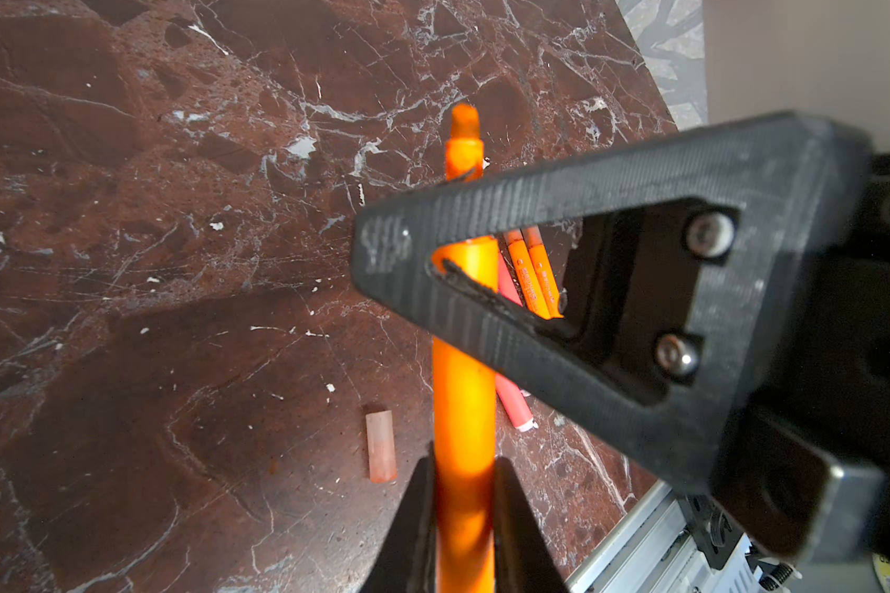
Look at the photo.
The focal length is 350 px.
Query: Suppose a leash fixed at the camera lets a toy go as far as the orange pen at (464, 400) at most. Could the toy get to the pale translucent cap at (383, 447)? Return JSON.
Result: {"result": "no"}
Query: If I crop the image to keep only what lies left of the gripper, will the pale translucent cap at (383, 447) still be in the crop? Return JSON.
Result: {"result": "yes"}
